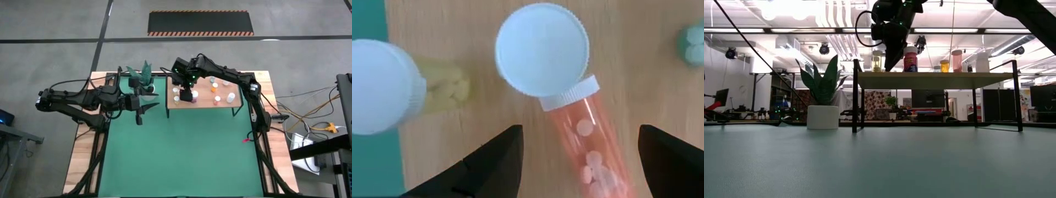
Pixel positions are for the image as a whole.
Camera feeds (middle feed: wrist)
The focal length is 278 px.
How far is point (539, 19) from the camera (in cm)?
7.5
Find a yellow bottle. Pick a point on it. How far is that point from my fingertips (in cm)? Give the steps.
Where the fingertips would meet: pixel (588, 141), depth: about 10.9 cm
Yellow bottle: pixel (373, 87), depth: about 7.4 cm
Ahead = object depth - fingertip depth = 7.4 - 10.9 = -3.5 cm
Right of the fingertips: about -6.1 cm
Down from the fingertips: about -2.0 cm
Distance = sqrt(ahead^2 + right^2 + down^2) = sqrt((-3.5)^2 + (-6.1)^2 + (-2.0)^2) = 7.3 cm
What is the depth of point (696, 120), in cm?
13.9
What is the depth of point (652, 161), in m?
0.10
